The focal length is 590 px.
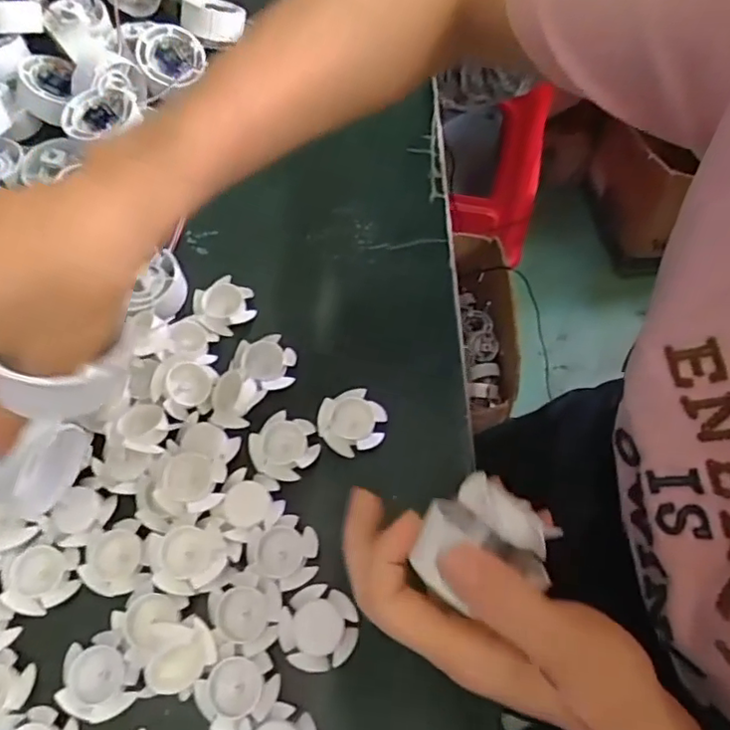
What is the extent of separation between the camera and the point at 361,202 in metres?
0.584

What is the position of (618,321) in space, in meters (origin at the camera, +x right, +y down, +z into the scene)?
(0.537, -0.092, 1.252)

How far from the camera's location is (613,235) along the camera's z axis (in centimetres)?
128.1

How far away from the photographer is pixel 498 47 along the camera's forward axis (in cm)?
29.4

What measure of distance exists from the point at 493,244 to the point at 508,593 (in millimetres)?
894

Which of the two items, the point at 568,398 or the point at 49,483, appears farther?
the point at 568,398

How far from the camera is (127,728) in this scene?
0.306 metres

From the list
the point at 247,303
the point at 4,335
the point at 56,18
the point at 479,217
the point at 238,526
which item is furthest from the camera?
the point at 479,217

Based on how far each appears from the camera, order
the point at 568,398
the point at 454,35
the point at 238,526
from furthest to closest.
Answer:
the point at 568,398 → the point at 238,526 → the point at 454,35

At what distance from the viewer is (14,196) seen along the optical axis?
0.211m

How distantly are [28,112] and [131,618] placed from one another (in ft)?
1.295

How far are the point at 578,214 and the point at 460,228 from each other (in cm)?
36.4

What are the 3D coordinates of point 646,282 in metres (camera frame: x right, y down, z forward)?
(0.615, -0.179, 1.287)

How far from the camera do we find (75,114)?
431 millimetres

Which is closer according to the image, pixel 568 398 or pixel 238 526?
pixel 238 526

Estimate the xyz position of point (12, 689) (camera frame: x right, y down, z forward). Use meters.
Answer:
(-0.183, 0.168, 0.306)

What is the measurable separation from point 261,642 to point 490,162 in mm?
1256

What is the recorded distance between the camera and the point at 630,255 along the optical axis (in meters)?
1.278

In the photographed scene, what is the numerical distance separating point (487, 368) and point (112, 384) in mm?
732

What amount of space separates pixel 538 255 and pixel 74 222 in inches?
50.53

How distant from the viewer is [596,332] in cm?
123.7

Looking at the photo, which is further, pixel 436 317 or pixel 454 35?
pixel 436 317

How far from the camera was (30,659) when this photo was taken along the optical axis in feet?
1.035
